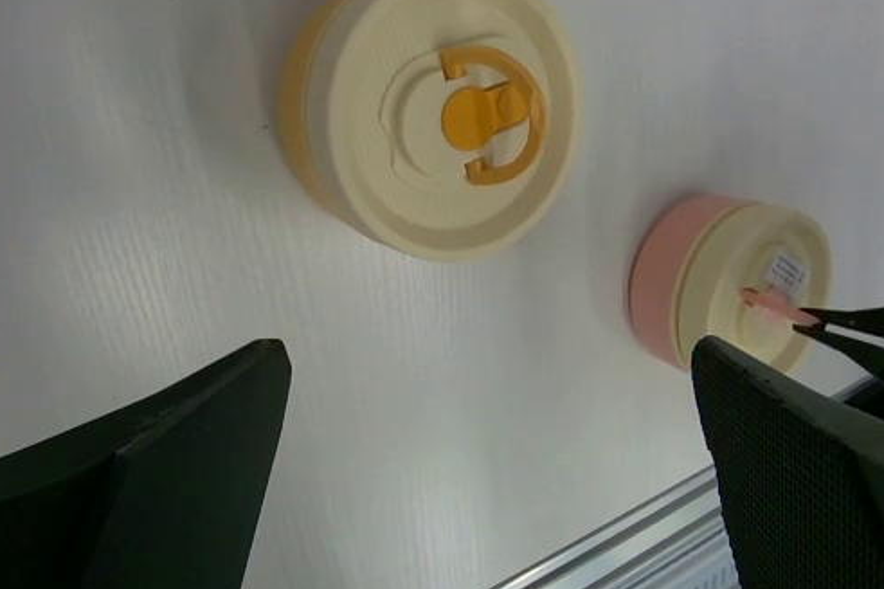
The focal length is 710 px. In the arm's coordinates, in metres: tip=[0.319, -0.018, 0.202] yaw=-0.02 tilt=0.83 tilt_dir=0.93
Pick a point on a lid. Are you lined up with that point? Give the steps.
Lid: at (443, 76)
Spot straight below the gripper: (255, 230)
Offset right in the picture ≈ 0.058 m
Offset up in the picture ≈ 0.062 m
Picture right, in the arm's axes = (cos(yaw), sin(yaw)) = (cos(-0.02), sin(-0.02)) = (1.000, -0.020)
Picture up, in the arm's axes = (-sin(yaw), cos(yaw)) = (0.020, 1.000)
Move = offset right · picture right + offset up · picture up = 0.058 · (1.000, -0.020) + 0.062 · (0.020, 1.000) = (0.059, 0.061) m
Goal = tip + move = (0.319, -0.018) + (0.059, 0.061) = (0.378, 0.043) m
Distance to move = √(0.059² + 0.061²) = 0.085 m
Lined up (within 0.02 m)? 0.085 ≥ 0.02, so no
